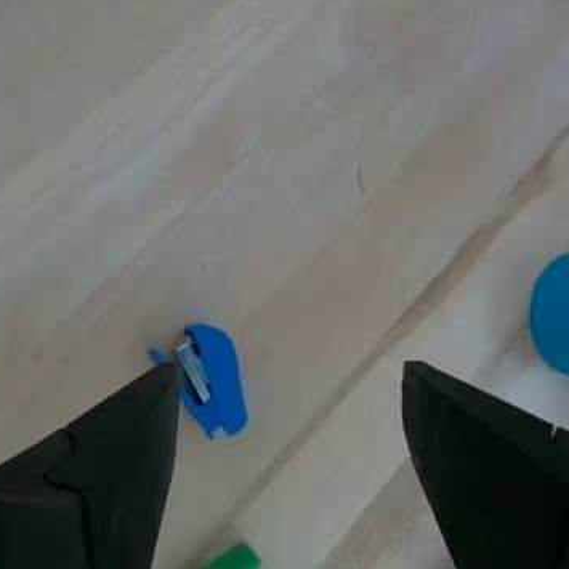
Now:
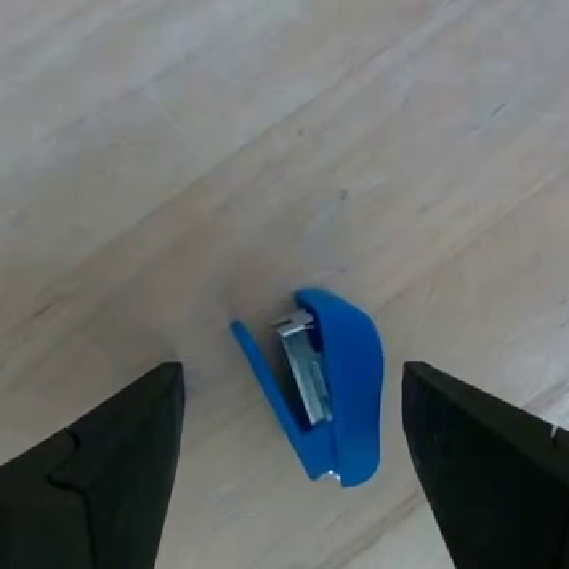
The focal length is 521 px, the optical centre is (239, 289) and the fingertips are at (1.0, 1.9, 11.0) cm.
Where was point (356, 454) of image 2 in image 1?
[232, 414]
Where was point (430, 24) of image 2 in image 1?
[236, 169]
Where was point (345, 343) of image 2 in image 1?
[215, 351]
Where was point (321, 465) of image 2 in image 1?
[212, 424]
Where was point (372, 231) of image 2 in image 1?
[225, 285]
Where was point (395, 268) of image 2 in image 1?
[242, 305]
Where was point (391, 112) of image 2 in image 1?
[223, 218]
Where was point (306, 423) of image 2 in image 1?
[200, 401]
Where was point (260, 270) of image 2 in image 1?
[163, 316]
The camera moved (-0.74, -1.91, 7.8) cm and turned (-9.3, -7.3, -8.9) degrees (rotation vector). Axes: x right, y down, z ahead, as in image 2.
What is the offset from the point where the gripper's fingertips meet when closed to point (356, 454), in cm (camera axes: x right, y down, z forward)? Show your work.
Match in image 1: (232, 414)
Lens distortion: small
Corrected for the turn = (232, 414) rotated by (9.3, 7.3, 8.9) degrees = (285, 330)
Parallax in y = 330 - 454 = -124 px
Pixels from centre = 330 - 289 = 41 px
Depth = (focal length × move down - pixels from centre × move ahead) / parallax = (521 × (-1.91) - 41 × 7.8) / (-124) = (-995.11 - 319.8) / (-124) = -1314.91 / (-124) = 10.6 cm
Right of the camera = (x - centre x) × depth / focal length = (356 - 239) × 10.6 / 521 = 2.4 cm
Down from the camera = (y - centre y) × depth / focal length = (454 - 289) × 10.6 / 521 = 3.4 cm
Offset = (right, down, depth) - fingertips = (2.4, 3.4, 10.6) - (1.0, 1.9, 11.0) = (1.4, 1.5, -0.4) cm
Would closing now pinch that exact spot? maybe
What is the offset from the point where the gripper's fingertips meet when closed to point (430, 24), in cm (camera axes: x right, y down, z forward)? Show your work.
Match in image 1: (236, 169)
Lens distortion: small
Corrected for the turn = (236, 169) rotated by (9.3, 7.3, 8.9) degrees = (331, 81)
Parallax in x = 331 - 430 = -99 px
Pixels from centre = 331 - 239 = 92 px
Depth = (focal length × move right - pixels from centre × move ahead) / parallax = (521 × (-0.74) - 92 × 7.8) / (-99) = (-385.54 - 717.6) / (-99) = -1103.14 / (-99) = 11.1 cm
Right of the camera = (x - centre x) × depth / focal length = (430 - 239) × 11.1 / 521 = 4.1 cm
Down from the camera = (y - centre y) × depth / focal length = (24 - 289) × 11.1 / 521 = -5.6 cm
Offset = (right, down, depth) - fingertips = (4.1, -5.6, 11.1) - (1.0, 1.9, 11.0) = (3.1, -7.5, 0.1) cm
Would closing now pinch that exact spot? no
